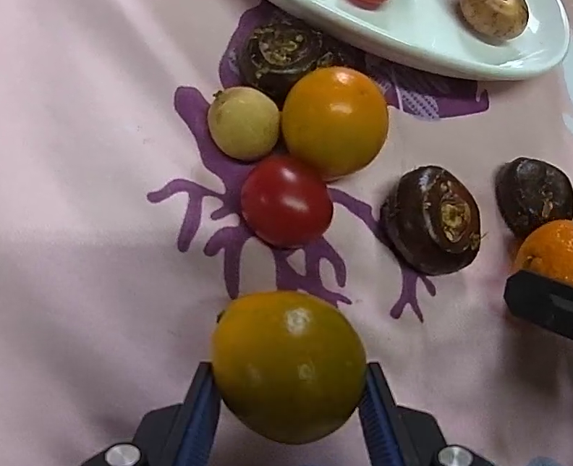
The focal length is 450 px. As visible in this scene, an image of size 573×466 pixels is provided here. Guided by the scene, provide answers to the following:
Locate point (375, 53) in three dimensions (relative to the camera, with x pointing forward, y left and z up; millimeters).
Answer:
(187, -40, 81)

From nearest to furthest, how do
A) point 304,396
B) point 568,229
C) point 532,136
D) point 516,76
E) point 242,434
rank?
point 304,396 < point 242,434 < point 568,229 < point 516,76 < point 532,136

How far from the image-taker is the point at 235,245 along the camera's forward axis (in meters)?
0.157

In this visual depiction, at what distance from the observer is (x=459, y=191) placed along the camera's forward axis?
168 millimetres

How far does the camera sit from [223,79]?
0.180 m

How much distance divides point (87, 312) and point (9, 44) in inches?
5.07

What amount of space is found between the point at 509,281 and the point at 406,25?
146 mm

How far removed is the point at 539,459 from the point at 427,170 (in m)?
0.140

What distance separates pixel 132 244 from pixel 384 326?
97 mm

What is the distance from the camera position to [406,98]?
203 mm

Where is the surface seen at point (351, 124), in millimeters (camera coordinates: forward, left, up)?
(147, -22, 37)

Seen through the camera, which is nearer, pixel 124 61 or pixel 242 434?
pixel 242 434

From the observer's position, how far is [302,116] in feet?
0.491

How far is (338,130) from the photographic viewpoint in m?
0.147

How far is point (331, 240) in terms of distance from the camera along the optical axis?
168 mm

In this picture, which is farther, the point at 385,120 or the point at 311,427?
the point at 385,120

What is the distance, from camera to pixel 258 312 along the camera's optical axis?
107 mm

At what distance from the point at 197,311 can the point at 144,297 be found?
0.019 meters

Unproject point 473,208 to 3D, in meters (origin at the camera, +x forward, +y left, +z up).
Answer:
(0.169, -0.076, 0.011)

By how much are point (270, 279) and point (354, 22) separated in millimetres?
108

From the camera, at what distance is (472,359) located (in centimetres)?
16.7

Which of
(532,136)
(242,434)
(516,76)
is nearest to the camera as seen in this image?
(242,434)

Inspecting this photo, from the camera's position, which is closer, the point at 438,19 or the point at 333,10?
the point at 333,10
